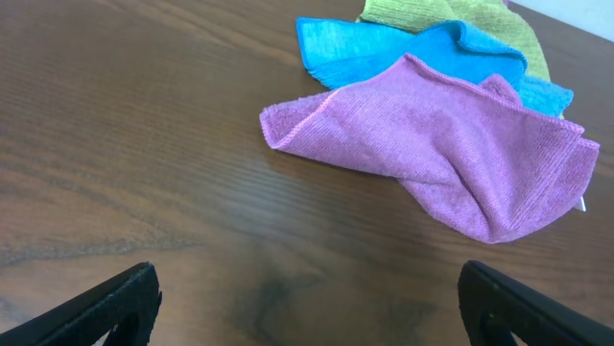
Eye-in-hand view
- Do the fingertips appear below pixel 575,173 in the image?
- Yes.
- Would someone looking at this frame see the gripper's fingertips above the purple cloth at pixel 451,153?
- No.
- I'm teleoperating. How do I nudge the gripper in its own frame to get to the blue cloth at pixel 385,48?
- 8.3 cm right, then 5.3 cm up, then 27.8 cm forward.
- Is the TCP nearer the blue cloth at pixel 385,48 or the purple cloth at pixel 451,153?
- The purple cloth.
